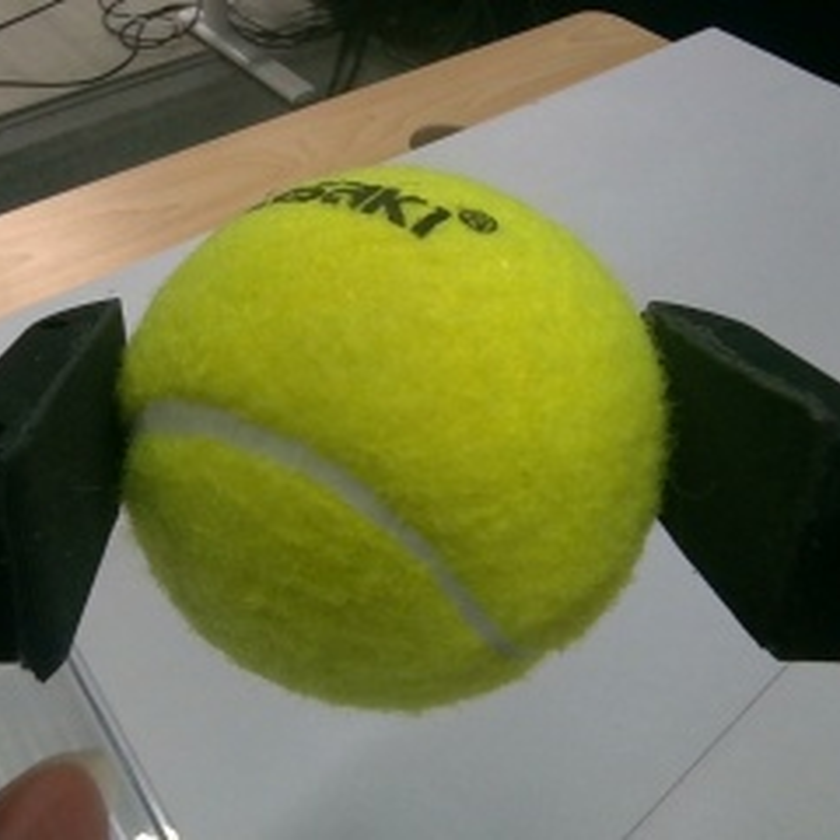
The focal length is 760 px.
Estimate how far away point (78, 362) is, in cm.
9.1
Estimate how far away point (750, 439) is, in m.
0.087
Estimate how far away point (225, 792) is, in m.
0.212
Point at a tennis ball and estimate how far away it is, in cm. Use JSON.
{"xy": [393, 432], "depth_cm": 7.6}
